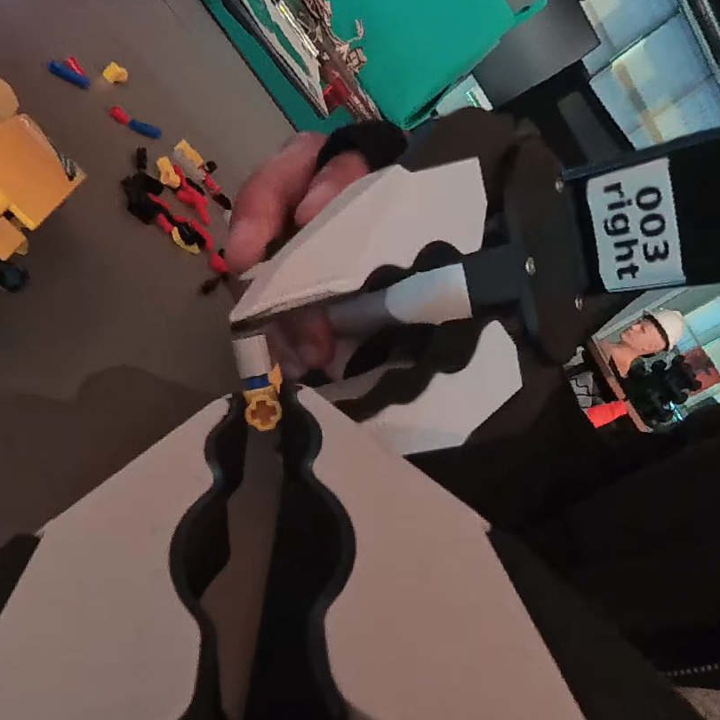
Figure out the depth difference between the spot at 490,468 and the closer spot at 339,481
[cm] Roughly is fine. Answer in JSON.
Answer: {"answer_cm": 27}
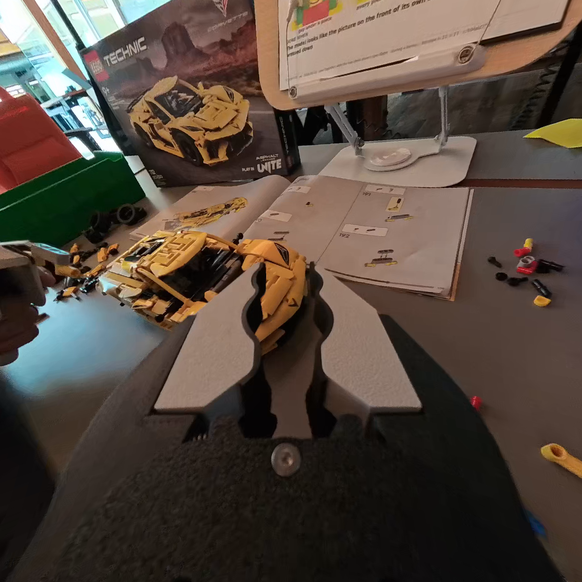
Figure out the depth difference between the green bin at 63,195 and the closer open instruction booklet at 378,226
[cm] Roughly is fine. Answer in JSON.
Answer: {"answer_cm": 20}
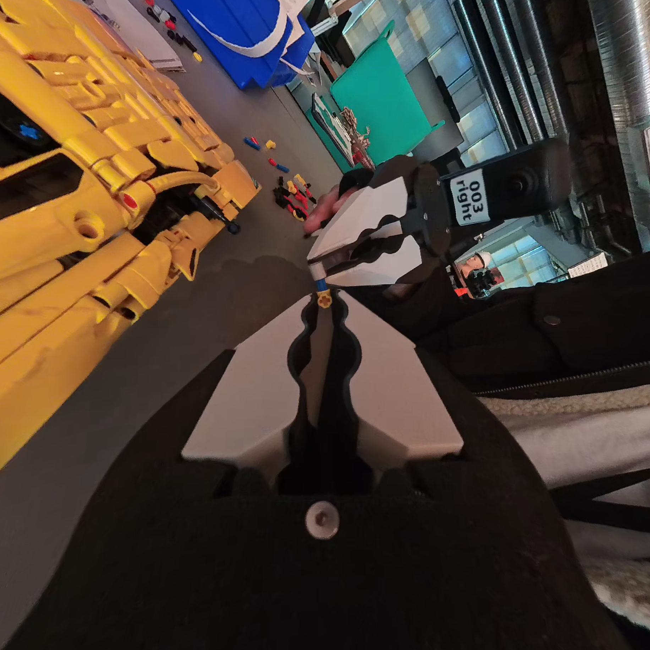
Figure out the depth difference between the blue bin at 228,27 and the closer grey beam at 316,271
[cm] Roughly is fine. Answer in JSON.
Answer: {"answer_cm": 20}
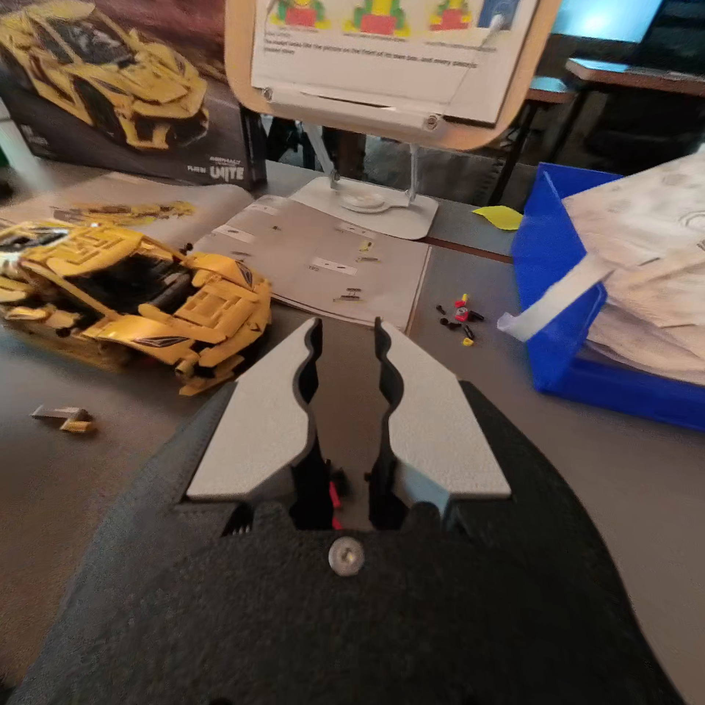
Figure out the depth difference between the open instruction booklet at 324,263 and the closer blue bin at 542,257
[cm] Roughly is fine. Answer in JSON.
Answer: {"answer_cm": 7}
